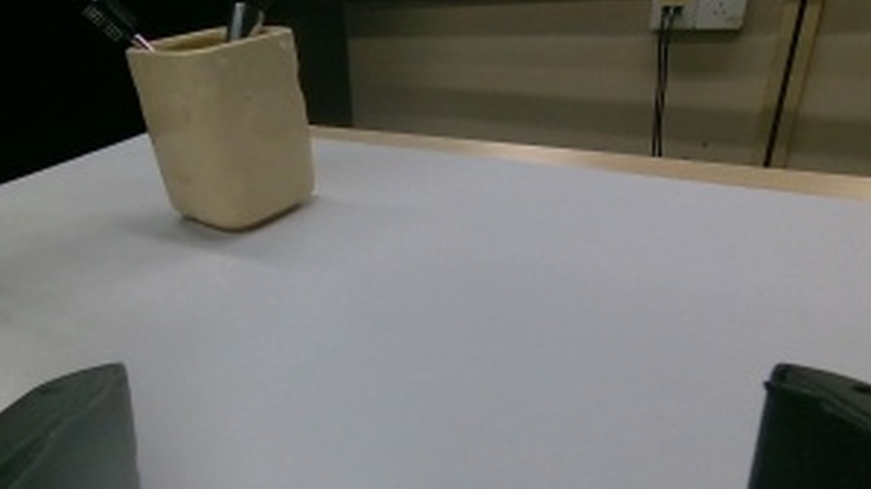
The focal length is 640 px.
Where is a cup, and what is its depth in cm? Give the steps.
Pixel: (222, 132)
Endpoints: (152, 143), (304, 114)
Apparent span = sqrt((304 - 152)**2 + (143 - 114)**2) = 155 px
Actual span ~ 9.7 cm
Depth = focal length * actual span / apparent span = 640 * 9.7 / 155 = 40.1 cm
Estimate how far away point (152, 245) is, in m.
0.403
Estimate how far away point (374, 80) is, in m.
1.676
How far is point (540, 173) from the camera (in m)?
0.437
